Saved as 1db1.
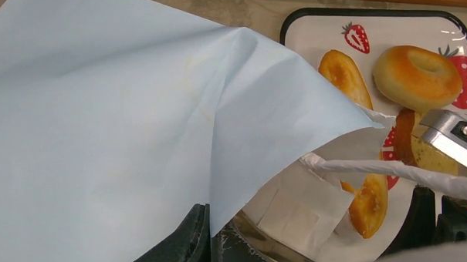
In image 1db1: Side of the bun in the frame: right.
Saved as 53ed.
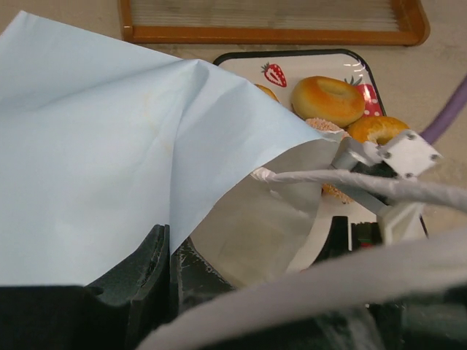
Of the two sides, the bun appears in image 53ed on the right.
